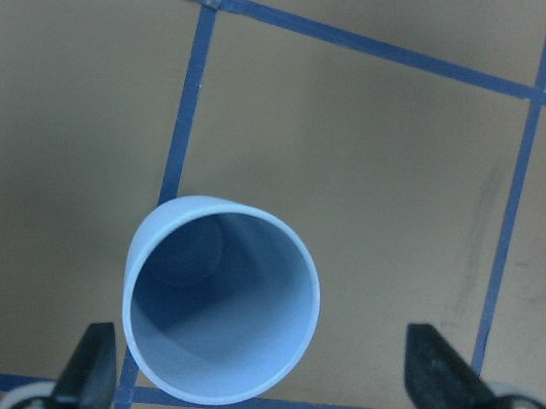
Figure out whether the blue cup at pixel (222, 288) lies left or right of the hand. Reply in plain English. Left.
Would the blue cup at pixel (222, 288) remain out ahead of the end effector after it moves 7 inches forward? No.
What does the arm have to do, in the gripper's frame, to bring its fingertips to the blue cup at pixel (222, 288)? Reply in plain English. Move 0.5 inches left, 1.0 inches down and 4.2 inches forward.
